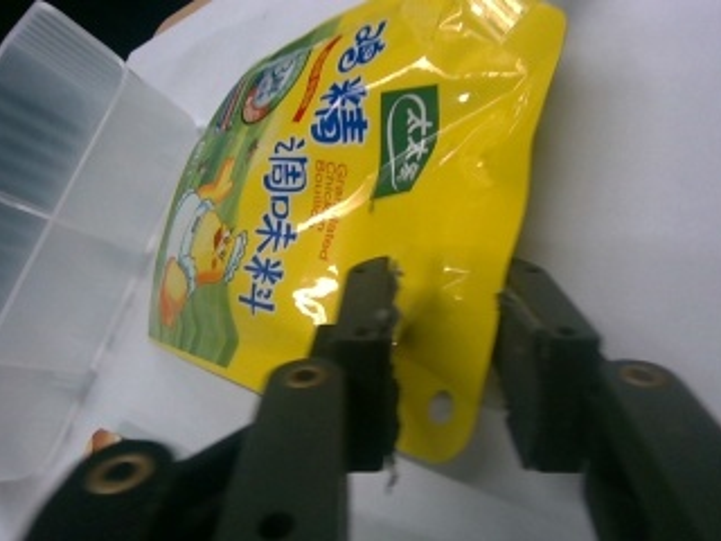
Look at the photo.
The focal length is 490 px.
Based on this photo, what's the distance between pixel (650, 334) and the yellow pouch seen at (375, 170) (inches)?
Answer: I'd say 2.6 in.
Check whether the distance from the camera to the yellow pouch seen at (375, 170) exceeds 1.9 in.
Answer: Yes.
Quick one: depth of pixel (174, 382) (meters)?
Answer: Looks like 0.213 m.
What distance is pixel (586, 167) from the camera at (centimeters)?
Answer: Estimated at 11.6 cm.
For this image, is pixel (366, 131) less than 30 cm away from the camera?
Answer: Yes.
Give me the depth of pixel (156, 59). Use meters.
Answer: Somewhere near 0.429 m.
